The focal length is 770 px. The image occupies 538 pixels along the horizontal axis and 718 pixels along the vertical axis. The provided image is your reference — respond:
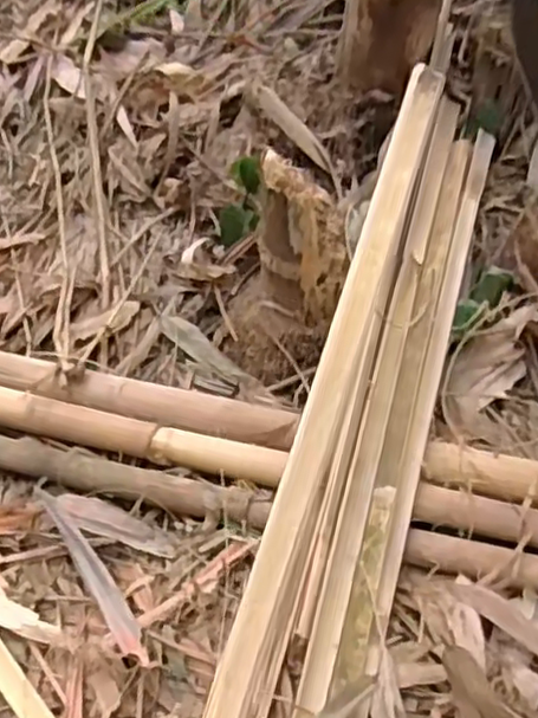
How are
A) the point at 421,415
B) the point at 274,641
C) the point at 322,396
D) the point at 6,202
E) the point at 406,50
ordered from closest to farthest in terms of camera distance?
1. the point at 322,396
2. the point at 274,641
3. the point at 421,415
4. the point at 406,50
5. the point at 6,202

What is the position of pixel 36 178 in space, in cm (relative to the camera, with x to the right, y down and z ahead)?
(-36.4, -28.1, 123.6)

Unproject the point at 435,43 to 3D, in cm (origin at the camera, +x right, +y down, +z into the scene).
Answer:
(22.3, -42.0, 106.6)

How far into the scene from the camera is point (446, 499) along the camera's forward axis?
0.812 m

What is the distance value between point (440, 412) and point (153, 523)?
34.1 centimetres

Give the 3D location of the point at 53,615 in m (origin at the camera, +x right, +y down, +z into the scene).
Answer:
(-0.220, 0.262, 0.772)

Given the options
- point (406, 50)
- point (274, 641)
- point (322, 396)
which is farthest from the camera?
point (406, 50)

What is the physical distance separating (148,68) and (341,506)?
975 mm

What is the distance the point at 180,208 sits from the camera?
120.3cm

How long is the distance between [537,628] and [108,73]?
1.185 m

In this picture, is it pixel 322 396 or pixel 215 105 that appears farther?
pixel 215 105

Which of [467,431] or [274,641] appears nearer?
[274,641]

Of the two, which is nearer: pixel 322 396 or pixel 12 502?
pixel 322 396

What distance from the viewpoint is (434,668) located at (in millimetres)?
703

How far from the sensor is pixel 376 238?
0.394 metres

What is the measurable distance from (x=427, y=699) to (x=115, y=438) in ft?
1.419

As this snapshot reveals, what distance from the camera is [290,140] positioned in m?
1.113

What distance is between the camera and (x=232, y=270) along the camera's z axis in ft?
3.495

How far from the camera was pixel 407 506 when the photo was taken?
77.6 centimetres

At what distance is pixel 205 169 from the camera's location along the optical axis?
1.202 metres

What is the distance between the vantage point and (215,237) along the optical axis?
1149 mm

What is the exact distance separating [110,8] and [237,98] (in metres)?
0.396

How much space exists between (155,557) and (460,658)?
1.083 feet
